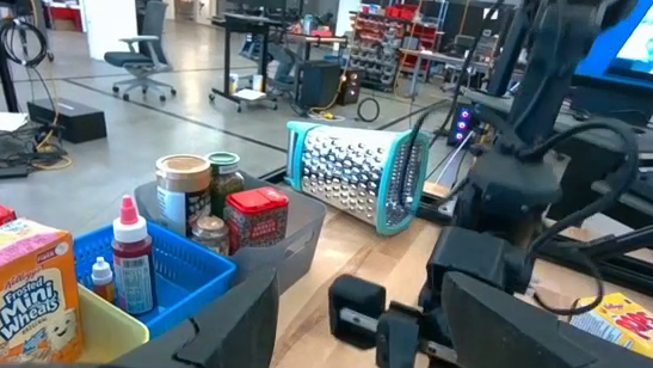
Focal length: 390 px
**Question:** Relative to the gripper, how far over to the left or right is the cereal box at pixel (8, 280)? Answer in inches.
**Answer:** 8.5 to the left

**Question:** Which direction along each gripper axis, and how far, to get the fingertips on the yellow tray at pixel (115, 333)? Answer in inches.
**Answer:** 7.1 to the left, then 5.3 down, then 6.2 forward

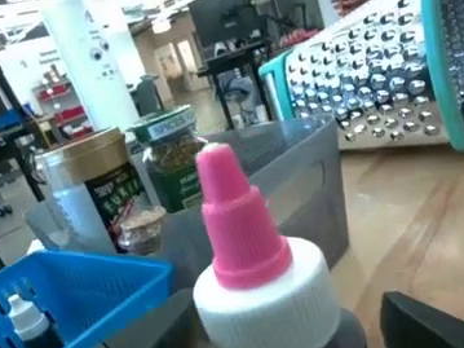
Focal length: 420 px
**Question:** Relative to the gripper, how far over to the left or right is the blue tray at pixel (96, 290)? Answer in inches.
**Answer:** 4.1 to the left

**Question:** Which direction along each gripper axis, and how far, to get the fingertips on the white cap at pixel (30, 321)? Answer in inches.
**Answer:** 5.5 to the left, then 2.9 down, then 4.4 forward

